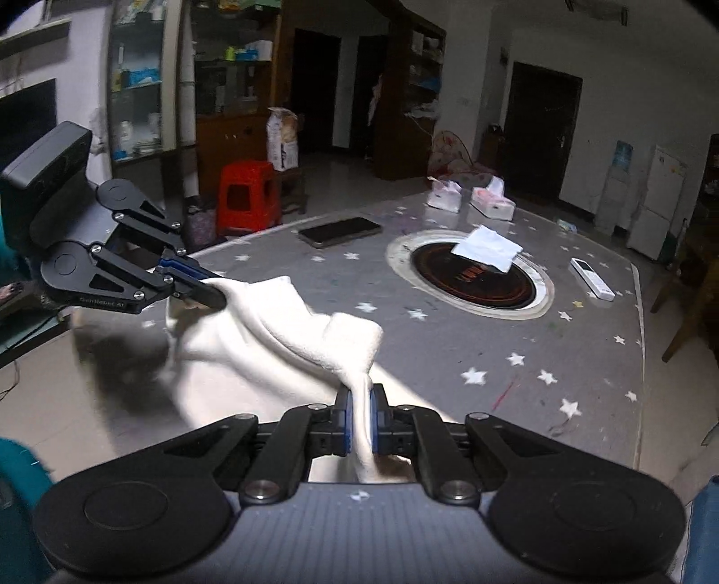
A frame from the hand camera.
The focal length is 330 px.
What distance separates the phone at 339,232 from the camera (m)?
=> about 0.606 metres
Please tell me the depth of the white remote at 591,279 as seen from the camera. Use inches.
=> about 22.2 inches
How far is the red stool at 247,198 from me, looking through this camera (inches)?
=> about 75.1 inches
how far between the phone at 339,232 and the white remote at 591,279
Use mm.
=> about 521 millimetres
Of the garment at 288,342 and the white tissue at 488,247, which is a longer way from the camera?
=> the white tissue
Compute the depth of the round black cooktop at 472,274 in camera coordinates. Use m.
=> about 0.547 metres
